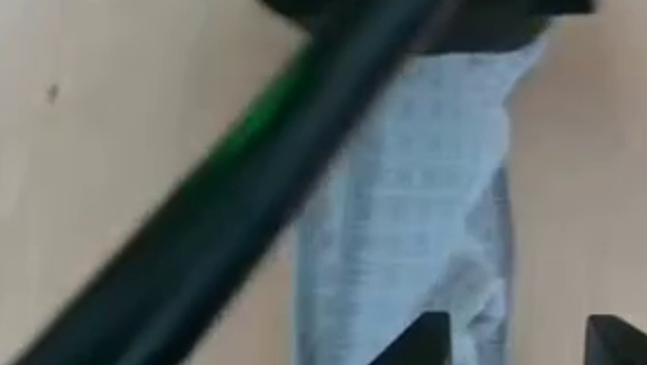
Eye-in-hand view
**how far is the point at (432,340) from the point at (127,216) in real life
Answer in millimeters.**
Best guess: 192 millimeters.

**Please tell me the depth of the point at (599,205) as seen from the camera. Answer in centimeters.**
I'd estimate 23.9 centimeters.

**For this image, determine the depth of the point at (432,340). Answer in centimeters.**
The depth is 9.0 centimeters.

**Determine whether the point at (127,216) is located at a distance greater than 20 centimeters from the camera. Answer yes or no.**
yes

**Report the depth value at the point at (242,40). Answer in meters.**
Depth: 0.272 meters.

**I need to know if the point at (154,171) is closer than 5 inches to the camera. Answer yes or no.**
no

